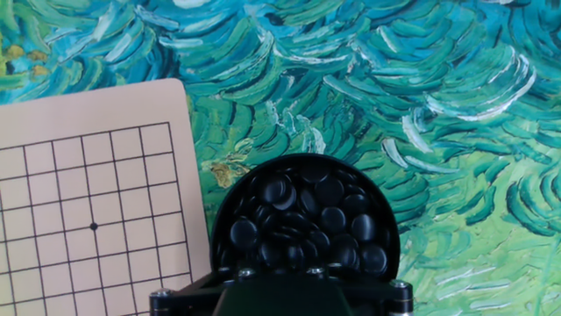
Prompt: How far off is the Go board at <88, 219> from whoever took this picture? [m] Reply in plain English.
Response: It's roughly 0.311 meters from the lens.

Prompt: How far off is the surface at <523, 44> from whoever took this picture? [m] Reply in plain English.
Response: It's roughly 0.330 meters from the lens.

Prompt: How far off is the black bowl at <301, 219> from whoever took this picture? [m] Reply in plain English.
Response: It's roughly 0.282 meters from the lens.

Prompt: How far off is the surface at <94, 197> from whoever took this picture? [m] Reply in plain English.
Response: It's roughly 0.312 meters from the lens.

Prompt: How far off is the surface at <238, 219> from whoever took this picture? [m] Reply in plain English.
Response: It's roughly 0.279 meters from the lens.

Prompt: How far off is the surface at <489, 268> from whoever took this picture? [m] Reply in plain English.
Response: It's roughly 0.321 meters from the lens.

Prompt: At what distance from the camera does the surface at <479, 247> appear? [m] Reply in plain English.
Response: Estimated at 0.322 meters.

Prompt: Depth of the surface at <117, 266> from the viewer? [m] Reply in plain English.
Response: 0.310 meters or so.

